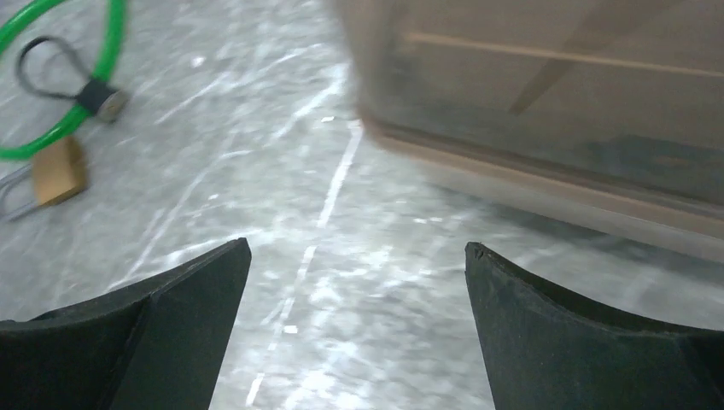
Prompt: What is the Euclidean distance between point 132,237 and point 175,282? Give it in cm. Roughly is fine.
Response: around 27 cm

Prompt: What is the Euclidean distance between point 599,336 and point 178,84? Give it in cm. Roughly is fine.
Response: around 38 cm

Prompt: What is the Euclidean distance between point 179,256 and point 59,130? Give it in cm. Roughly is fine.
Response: around 20 cm

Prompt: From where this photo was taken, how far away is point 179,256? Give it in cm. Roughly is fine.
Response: around 30 cm

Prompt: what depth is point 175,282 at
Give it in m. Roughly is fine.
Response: around 0.10 m

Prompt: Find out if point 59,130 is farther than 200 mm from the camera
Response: yes

